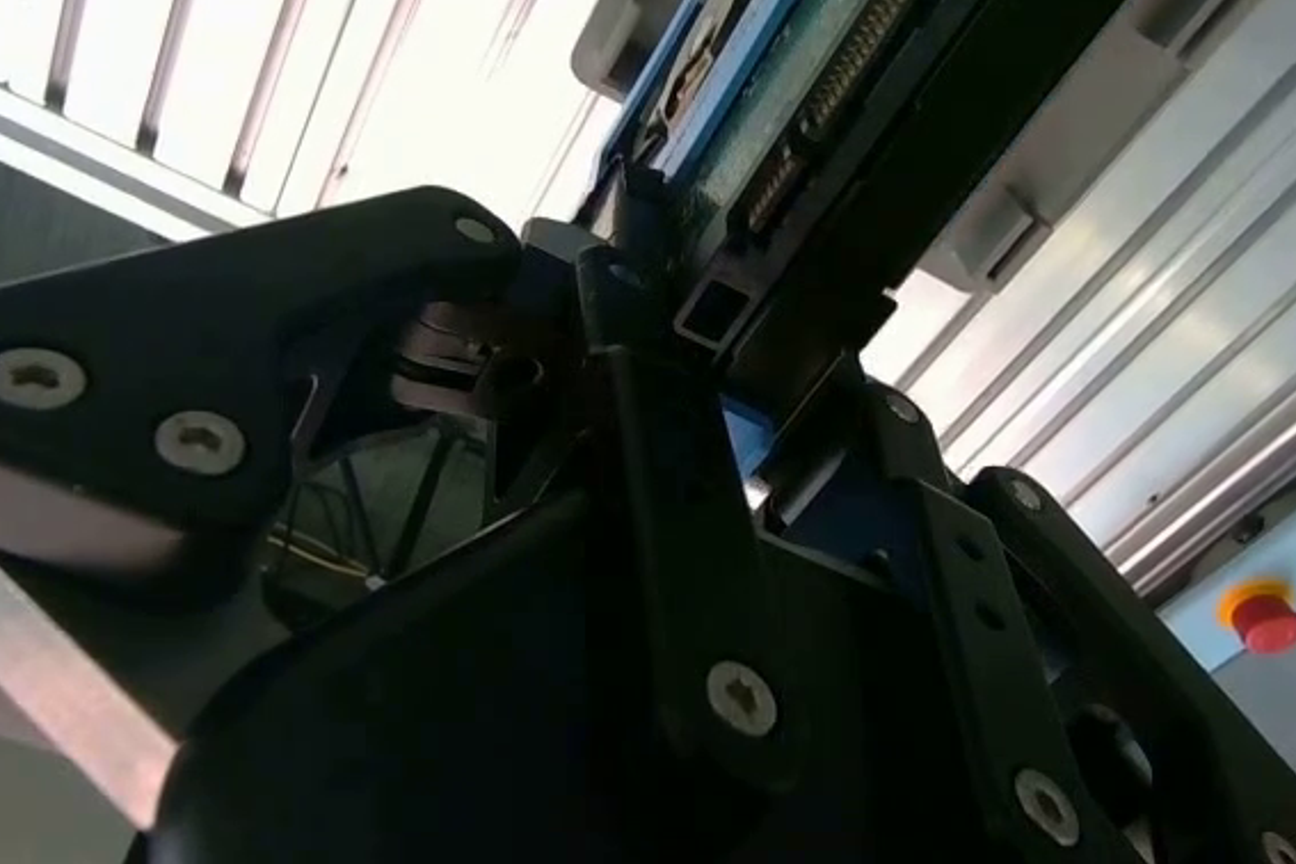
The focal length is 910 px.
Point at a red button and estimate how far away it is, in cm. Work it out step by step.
Location: (1269, 627)
Opposite edges: (1245, 646), (1287, 604)
Size in pixels = sqrt((1287 - 1245)^2 + (646 - 604)^2) = 59 px
Physical size: about 2.9 cm
Depth = focal length * physical size / size in pixels = 910 * 2.9 / 59 = 44.7 cm
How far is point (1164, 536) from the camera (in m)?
0.487
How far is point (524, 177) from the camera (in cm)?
39.6
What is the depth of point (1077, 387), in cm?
44.0
